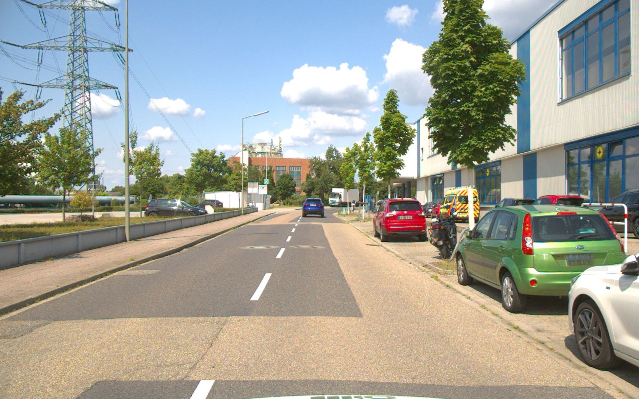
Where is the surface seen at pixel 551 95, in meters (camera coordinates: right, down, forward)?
(11.41, -4.84, 27.01)

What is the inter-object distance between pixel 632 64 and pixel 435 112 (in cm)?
1209

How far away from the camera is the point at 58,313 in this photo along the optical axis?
7.67 metres

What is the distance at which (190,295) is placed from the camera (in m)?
8.90

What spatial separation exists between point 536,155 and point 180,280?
2445cm

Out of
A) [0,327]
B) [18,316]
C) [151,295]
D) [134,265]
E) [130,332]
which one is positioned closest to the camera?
[130,332]

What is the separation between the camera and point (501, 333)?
6477 millimetres

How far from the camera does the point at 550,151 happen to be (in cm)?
2795

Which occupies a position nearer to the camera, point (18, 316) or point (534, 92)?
point (18, 316)

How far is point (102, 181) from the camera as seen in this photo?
22235mm

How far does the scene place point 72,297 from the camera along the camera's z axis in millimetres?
9051

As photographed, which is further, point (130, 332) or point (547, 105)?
point (547, 105)

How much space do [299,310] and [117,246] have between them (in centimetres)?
1162

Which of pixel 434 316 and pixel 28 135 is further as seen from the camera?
pixel 28 135

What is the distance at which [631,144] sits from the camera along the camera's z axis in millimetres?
23641

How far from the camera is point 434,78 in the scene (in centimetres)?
1292

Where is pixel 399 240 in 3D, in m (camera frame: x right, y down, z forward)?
(3.07, 1.75, 22.17)

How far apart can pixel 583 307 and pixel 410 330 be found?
1.98 m

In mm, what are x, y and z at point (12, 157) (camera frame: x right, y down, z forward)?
(-9347, -1109, 16085)

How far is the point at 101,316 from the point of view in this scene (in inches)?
287

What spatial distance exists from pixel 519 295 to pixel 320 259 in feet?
24.3

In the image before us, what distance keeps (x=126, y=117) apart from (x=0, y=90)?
3734 mm

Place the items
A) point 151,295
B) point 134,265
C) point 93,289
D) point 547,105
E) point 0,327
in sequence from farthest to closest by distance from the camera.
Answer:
point 547,105 → point 134,265 → point 93,289 → point 151,295 → point 0,327
